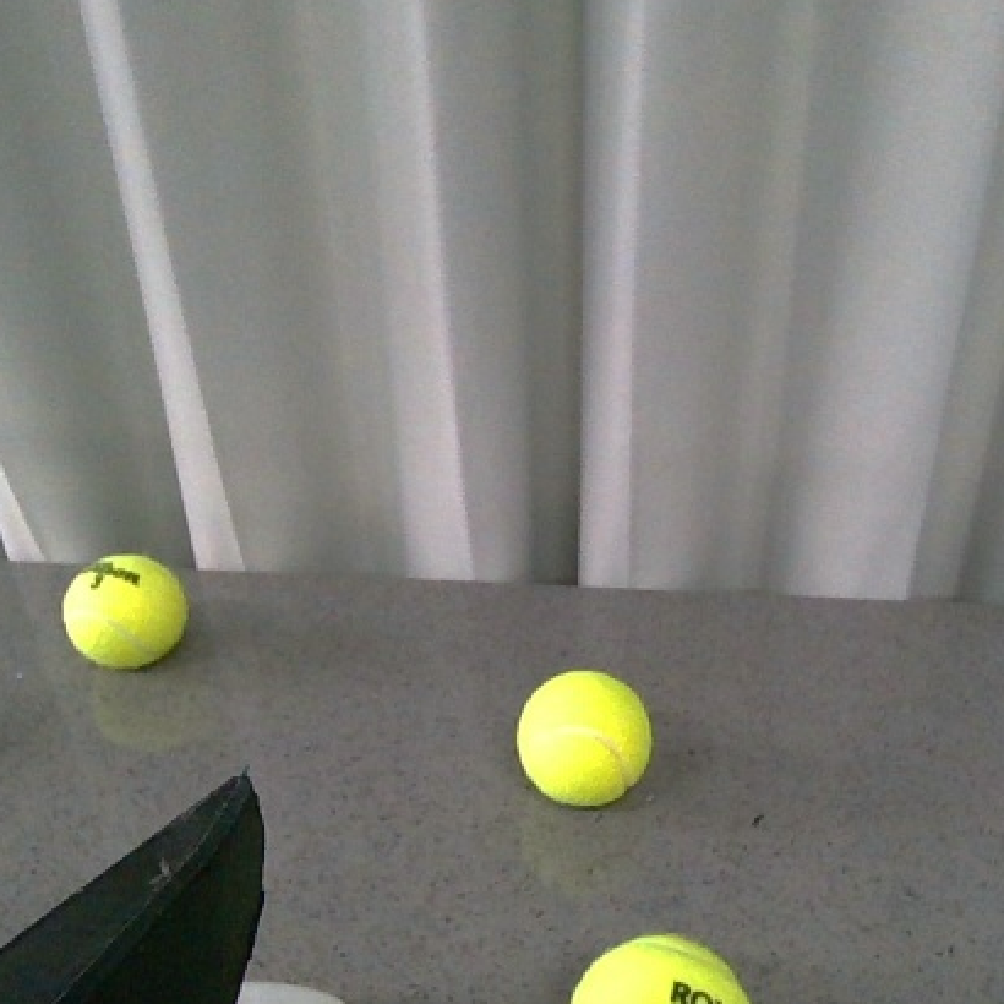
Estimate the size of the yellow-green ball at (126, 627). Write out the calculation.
Physical size ≈ 6.5 cm
Opposite edges: (126, 557), (126, 667)
Size in pixels = 667 - 557 = 110 px
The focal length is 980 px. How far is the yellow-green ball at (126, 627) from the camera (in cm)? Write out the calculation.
Depth = focal length * physical size / size in pixels = 980 * 6.5 / 110 = 57.9 cm
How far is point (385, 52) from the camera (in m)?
0.52
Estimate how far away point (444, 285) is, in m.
0.58
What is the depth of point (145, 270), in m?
0.58
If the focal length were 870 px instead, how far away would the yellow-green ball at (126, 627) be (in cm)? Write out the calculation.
Depth = focal length * physical size / size in pixels = 870 * 6.5 / 110 = 51.4 cm
